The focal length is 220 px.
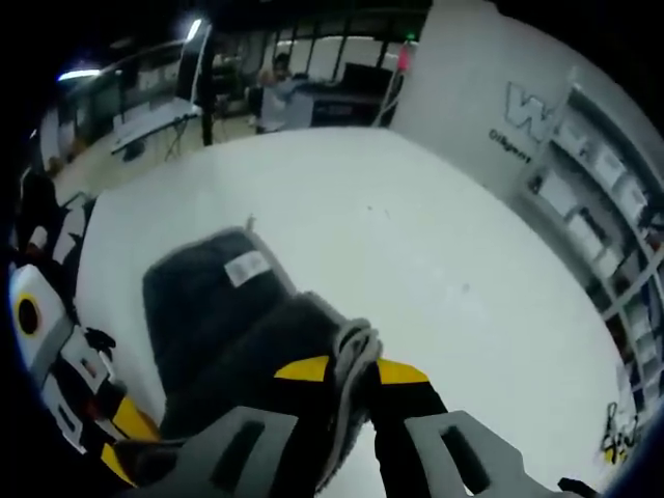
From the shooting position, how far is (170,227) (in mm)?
280

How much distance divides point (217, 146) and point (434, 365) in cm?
71.2

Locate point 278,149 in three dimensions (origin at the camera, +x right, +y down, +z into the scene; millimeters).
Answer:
(-185, -295, 524)

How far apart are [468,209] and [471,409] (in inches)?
19.79

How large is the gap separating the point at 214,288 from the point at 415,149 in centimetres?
85.7

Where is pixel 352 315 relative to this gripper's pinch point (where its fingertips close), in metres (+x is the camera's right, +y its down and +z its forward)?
(-0.005, 0.014, 0.131)

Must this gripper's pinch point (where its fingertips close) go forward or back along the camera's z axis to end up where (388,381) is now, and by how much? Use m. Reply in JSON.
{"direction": "back", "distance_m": 0.046}

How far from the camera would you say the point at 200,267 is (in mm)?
220

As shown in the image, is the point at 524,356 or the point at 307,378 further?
the point at 524,356

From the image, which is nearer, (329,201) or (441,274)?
(441,274)

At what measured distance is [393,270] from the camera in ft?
1.056

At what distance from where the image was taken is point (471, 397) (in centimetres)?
20.6

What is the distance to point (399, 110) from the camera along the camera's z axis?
2.200 metres

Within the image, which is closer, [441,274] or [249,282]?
[249,282]

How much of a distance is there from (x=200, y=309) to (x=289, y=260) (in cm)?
13.7

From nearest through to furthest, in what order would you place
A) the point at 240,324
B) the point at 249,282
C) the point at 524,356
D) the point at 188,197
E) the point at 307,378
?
the point at 307,378, the point at 240,324, the point at 249,282, the point at 524,356, the point at 188,197

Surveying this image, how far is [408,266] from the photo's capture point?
0.334m

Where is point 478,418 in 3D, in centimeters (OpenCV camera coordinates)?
(16.8, 20.4, 18.6)

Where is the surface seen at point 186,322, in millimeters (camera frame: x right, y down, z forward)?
(-168, 66, 178)

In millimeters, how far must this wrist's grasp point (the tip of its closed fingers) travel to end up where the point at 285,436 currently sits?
87

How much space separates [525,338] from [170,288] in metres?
0.548

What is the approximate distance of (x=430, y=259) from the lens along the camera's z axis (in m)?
0.355

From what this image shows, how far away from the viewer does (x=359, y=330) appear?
0.121 m

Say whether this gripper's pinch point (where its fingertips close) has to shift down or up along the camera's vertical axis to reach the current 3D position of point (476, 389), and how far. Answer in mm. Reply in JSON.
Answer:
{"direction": "down", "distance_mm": 117}

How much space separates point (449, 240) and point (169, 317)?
0.473 meters

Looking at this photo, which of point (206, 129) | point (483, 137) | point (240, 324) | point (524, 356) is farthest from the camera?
point (483, 137)

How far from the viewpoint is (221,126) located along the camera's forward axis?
2.462 metres
